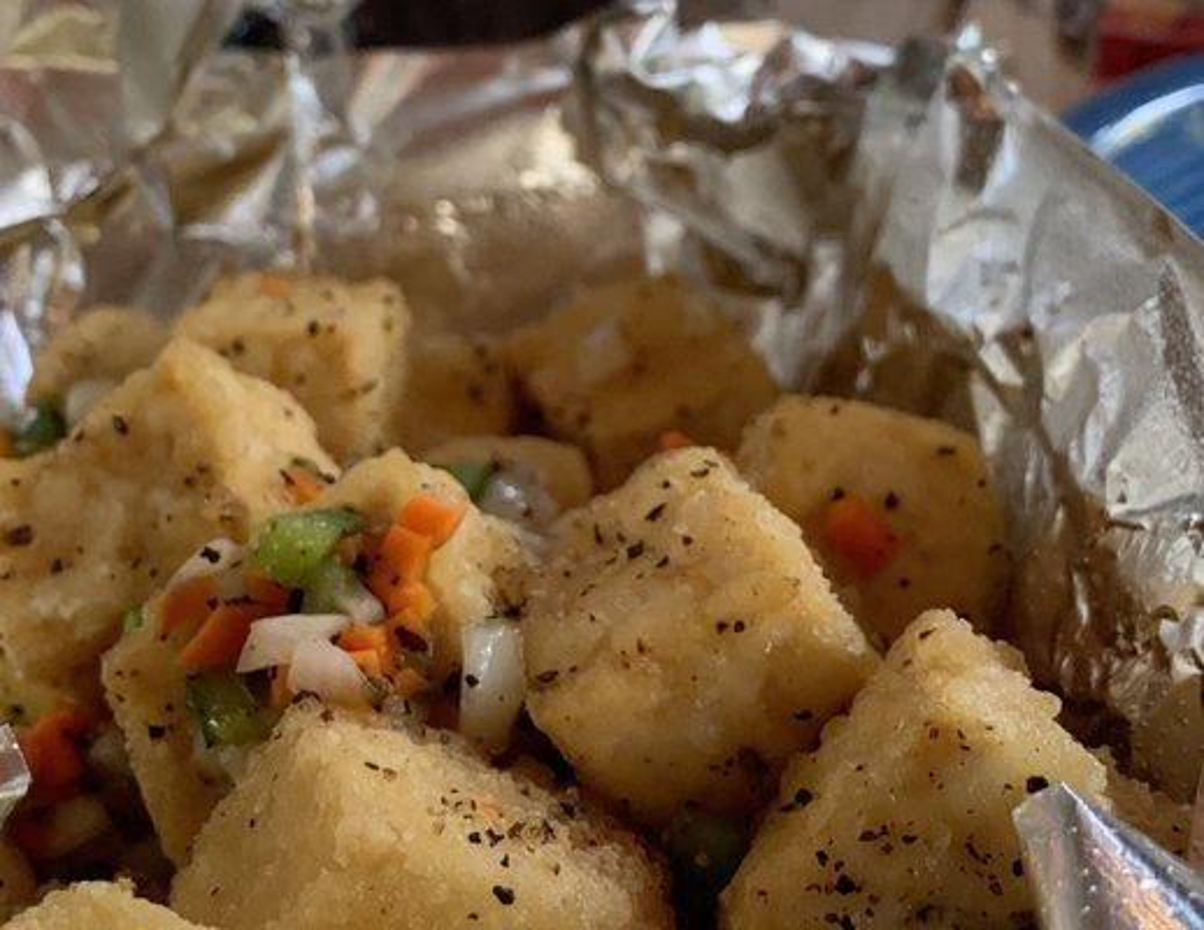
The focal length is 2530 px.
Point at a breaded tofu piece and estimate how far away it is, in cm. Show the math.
Pixel: (168, 687)
Opposite edges: (131, 761), (475, 510)
Apparent span = √((475 − 131)² + (761 − 510)²) = 426 px
Actual span ≈ 3.0 cm
Distance from the camera = focal length × actual span / apparent span = 2530 × 3.0 / 426 = 17.8 cm
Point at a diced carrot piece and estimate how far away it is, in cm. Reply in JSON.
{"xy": [221, 635], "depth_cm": 17.8}
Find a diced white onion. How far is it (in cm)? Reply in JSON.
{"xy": [491, 682], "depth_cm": 17.6}
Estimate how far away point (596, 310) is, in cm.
23.1
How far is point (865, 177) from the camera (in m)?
0.228
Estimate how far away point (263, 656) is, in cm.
17.5
